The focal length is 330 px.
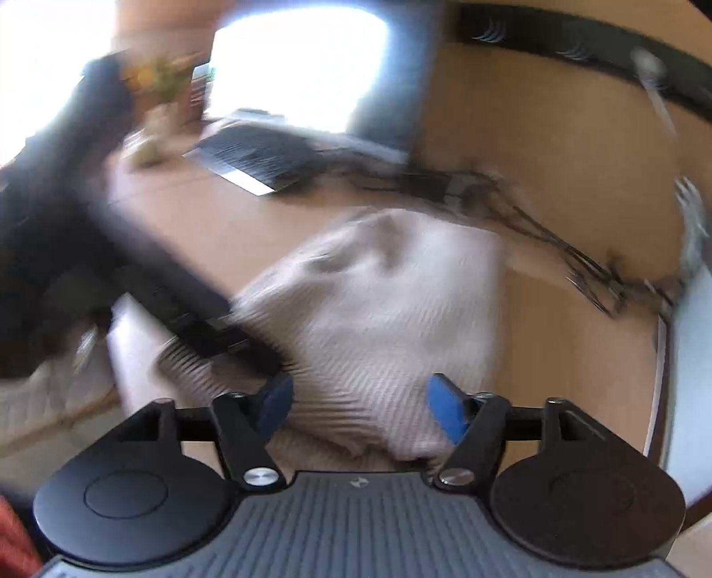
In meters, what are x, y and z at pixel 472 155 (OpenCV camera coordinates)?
(0.198, -0.245, 0.516)

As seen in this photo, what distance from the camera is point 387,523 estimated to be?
0.04m

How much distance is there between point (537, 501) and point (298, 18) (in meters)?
0.68

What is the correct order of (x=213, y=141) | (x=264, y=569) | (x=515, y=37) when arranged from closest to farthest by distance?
1. (x=264, y=569)
2. (x=515, y=37)
3. (x=213, y=141)

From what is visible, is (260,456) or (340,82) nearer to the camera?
(260,456)

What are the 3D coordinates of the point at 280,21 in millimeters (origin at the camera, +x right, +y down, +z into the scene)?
(-152, -532, 463)

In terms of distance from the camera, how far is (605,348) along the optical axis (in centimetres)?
28.3

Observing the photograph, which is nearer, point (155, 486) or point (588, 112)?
point (155, 486)

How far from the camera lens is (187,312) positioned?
0.477 feet

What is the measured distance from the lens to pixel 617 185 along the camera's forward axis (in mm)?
347

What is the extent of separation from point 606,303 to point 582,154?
0.22 metres

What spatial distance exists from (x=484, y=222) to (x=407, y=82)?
0.795 ft

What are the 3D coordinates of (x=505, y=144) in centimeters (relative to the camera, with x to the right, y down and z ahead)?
(24.1, -24.9, 46.4)

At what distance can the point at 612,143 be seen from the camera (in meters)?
0.33

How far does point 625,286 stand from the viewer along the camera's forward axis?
13.90 inches

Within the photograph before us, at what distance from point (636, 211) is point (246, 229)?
0.54m

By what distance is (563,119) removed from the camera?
375 mm

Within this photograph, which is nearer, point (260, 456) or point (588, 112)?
point (260, 456)

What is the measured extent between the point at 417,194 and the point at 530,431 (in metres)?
0.50

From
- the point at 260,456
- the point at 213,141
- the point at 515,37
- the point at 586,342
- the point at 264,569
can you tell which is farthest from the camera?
the point at 213,141

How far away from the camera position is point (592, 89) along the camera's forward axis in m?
0.32

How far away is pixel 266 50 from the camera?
0.51 meters

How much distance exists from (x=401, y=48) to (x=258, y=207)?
29.4cm
